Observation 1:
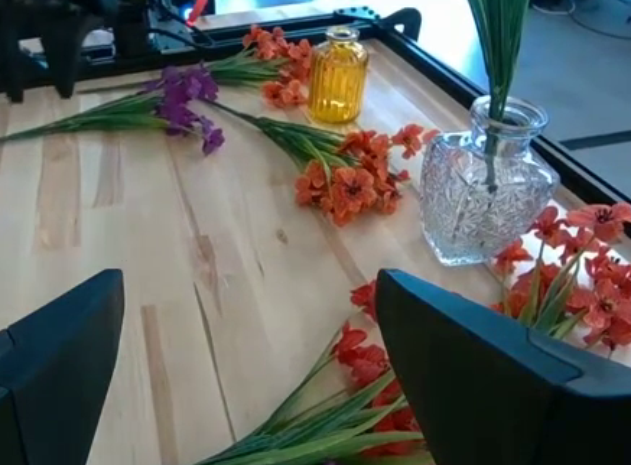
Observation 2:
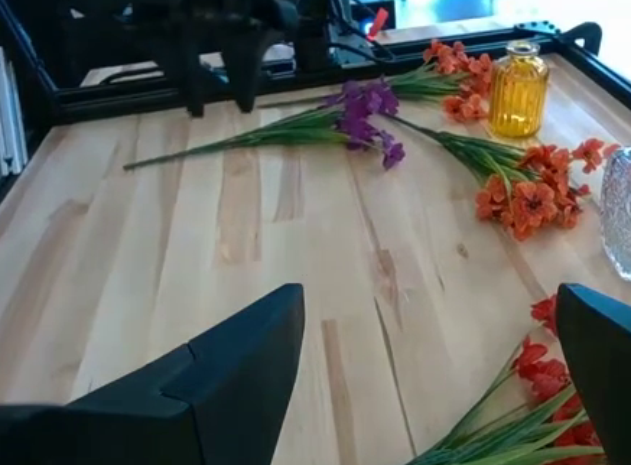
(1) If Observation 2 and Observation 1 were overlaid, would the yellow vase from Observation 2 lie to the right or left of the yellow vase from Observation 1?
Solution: right
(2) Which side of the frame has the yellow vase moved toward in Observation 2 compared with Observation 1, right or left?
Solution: right
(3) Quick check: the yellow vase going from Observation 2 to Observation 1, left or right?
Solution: left
